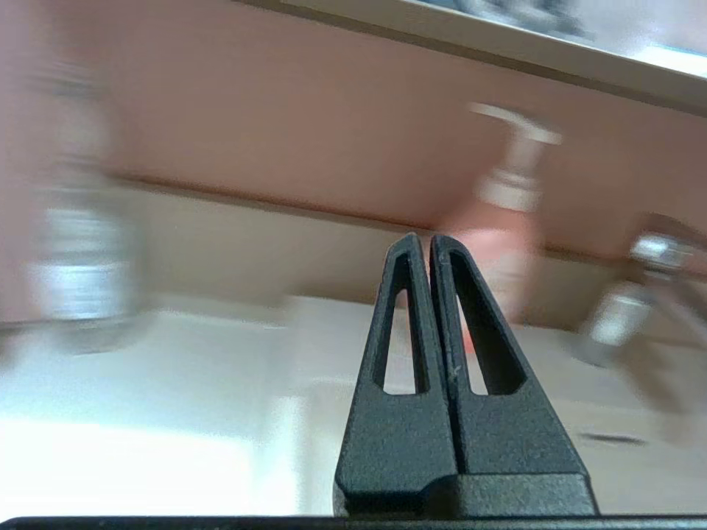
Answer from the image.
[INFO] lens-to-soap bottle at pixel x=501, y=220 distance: 366 millimetres
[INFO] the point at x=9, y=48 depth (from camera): 374 millimetres
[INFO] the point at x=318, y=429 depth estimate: 395 millimetres
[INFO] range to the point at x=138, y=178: 435 millimetres
